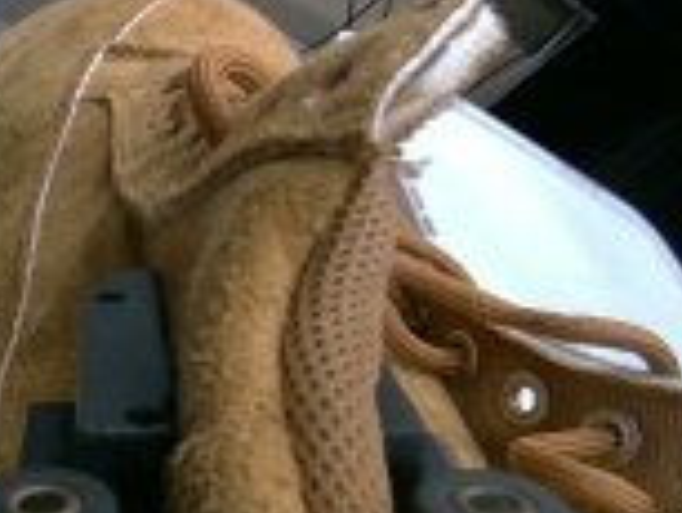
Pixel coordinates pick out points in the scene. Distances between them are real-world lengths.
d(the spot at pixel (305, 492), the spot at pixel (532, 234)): 0.334 m.
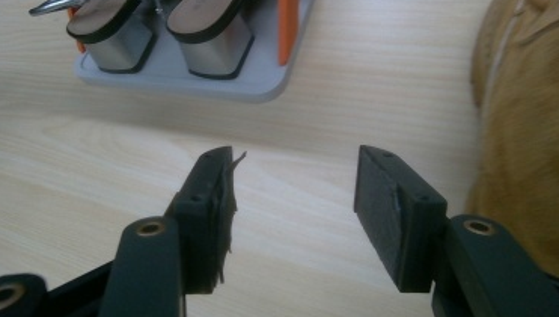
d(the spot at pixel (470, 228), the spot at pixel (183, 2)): 0.256 m.
